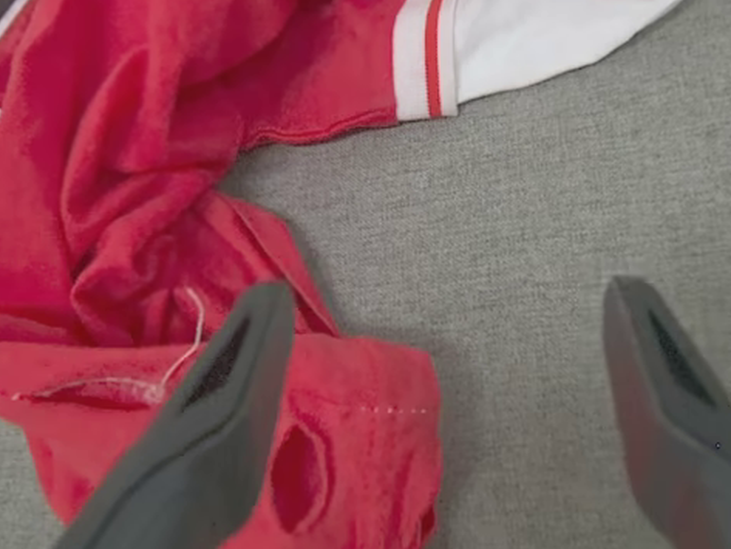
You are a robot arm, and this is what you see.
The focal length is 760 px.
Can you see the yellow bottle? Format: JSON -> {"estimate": false}
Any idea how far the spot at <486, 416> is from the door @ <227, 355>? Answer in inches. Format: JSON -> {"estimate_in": null}
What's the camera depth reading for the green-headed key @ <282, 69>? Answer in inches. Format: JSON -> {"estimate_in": null}
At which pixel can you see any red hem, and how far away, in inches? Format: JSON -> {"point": [325, 481], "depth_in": 6.8}
